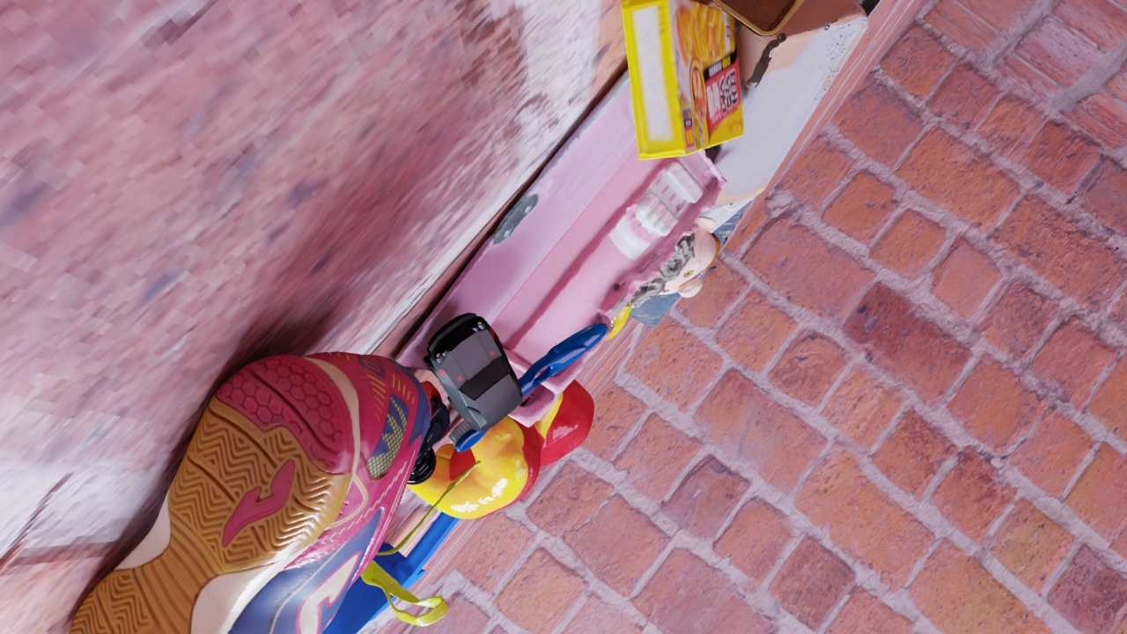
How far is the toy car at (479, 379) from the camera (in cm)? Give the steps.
Opposite edges: (446, 323), (504, 417)
Actual size across the line of sight ≈ 6.5 cm
Size in the image = √((504 - 446)² + (417 - 323)²) = 110 px
Focal length ≈ 810 px
Distance from the camera = focal length × actual size / size in the image = 810 × 6.5 / 110 = 47.9 cm
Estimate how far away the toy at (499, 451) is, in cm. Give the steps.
Opposite edges: (411, 491), (594, 402)
Actual size across the line of sight ≈ 18.9 cm
Size in the image = √((594 - 411)² + (491 - 402)²) = 203 px
Distance from the camera = focal length × actual size / size in the image = 810 × 18.9 / 203 = 75.4 cm
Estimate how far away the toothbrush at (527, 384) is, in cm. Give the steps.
Opposite edges: (455, 444), (602, 323)
Actual size across the line of sight ≈ 12.6 cm
Size in the image = √((602 - 455)² + (444 - 323)²) = 190 px
Distance from the camera = focal length × actual size / size in the image = 810 × 12.6 / 190 = 53.7 cm
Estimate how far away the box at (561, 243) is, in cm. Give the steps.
Opposite edges: (629, 83), (398, 361)
Actual size across the line of sight ≈ 23.6 cm
Size in the image = √((629 - 398)² + (361 - 83)²) = 361 px
Distance from the camera = focal length × actual size / size in the image = 810 × 23.6 / 361 = 53.0 cm
